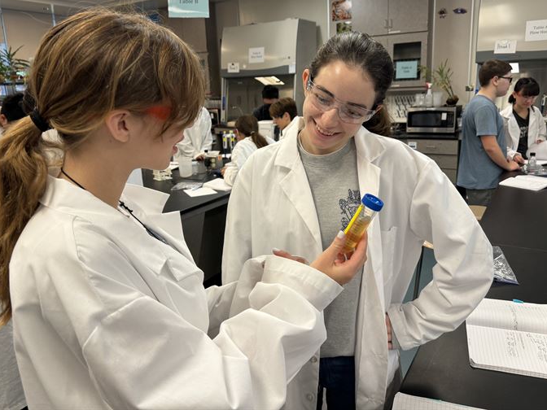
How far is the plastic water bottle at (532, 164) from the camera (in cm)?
313.1
